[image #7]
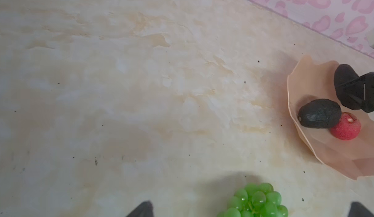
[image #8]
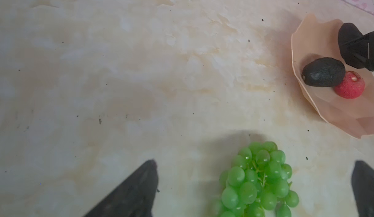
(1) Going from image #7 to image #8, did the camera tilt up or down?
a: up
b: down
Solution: b
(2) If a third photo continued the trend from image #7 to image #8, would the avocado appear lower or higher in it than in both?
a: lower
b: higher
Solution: b
